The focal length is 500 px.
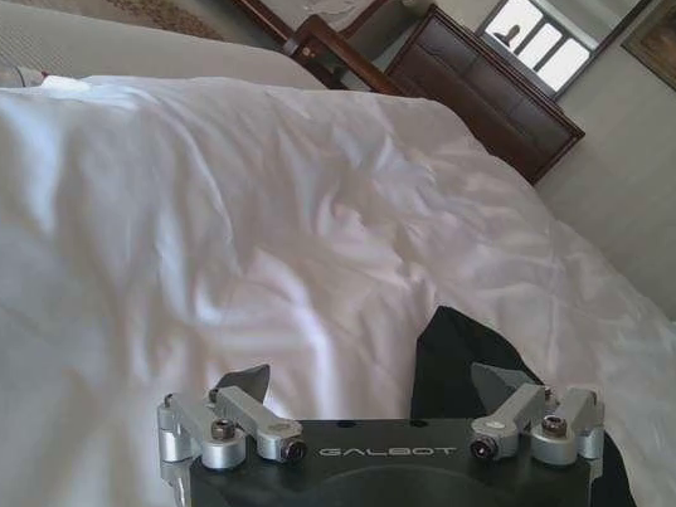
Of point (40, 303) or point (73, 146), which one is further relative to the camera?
point (73, 146)

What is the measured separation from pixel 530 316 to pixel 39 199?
1.789 feet

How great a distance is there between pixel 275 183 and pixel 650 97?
3.34 m

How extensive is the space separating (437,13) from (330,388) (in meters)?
2.98

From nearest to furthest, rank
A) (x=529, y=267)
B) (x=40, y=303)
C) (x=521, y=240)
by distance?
1. (x=40, y=303)
2. (x=529, y=267)
3. (x=521, y=240)

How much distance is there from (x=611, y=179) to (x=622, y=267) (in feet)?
1.97

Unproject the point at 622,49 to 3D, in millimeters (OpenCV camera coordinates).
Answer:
(1712, -1227, 2958)

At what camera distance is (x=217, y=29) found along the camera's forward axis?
2.86 metres

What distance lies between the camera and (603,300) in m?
0.98

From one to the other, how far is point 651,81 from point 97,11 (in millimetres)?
3005

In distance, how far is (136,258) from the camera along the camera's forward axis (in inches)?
10.41

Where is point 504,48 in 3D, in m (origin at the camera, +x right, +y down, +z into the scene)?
(1.058, -1.305, 3.150)

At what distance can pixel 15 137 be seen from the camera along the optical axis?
238 mm

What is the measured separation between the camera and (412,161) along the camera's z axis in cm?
75.7

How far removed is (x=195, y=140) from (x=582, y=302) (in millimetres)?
754

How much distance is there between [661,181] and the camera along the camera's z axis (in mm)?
3070

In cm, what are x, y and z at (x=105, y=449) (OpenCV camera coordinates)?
(-9.5, 8.0, 20.1)

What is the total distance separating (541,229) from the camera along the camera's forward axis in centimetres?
107.1

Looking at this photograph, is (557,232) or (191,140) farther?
(557,232)

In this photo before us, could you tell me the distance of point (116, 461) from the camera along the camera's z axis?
20.1 centimetres

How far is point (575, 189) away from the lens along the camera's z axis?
3.25 metres

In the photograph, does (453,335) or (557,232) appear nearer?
(453,335)

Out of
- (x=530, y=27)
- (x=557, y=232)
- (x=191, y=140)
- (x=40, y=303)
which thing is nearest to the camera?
(x=40, y=303)
